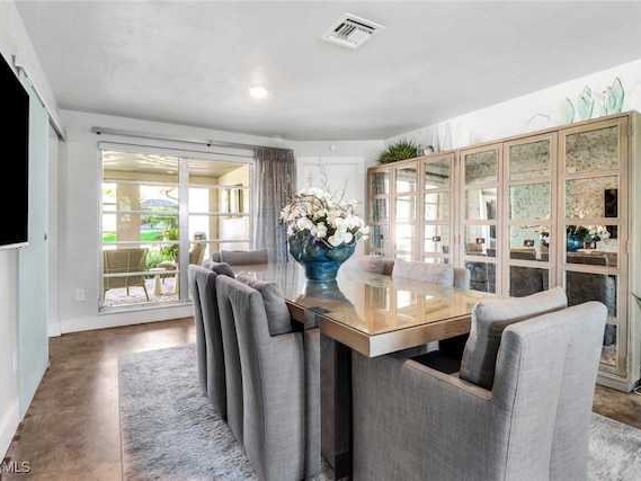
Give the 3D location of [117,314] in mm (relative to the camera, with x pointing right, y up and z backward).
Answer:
(-2420, -887, -4143)

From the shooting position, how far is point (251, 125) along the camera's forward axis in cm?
441

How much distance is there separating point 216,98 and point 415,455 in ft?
11.1

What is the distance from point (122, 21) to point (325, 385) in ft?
8.06

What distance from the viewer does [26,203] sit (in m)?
1.86

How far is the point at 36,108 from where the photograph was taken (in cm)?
236

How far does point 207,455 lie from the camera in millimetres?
1753

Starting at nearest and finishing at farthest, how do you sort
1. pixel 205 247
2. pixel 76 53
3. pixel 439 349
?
pixel 439 349
pixel 76 53
pixel 205 247

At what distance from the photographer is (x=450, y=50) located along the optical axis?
101 inches

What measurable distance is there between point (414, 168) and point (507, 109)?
1128mm

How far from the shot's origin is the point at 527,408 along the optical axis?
100 cm

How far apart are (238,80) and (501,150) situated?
2.49 m

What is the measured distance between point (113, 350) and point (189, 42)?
9.11 ft

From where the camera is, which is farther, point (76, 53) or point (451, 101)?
point (451, 101)

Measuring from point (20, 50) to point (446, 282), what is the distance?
3036 millimetres

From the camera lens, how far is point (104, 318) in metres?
4.06

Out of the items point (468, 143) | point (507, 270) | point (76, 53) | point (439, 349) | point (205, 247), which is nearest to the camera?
point (439, 349)

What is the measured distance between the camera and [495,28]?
2319 millimetres

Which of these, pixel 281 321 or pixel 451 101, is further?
pixel 451 101

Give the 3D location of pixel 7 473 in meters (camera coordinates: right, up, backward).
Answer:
(-1.48, -1.10, -1.63)

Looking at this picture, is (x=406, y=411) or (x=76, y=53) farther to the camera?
(x=76, y=53)

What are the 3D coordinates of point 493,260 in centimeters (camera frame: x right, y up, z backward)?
(166, -20, -342)

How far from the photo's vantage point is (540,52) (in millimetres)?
2632
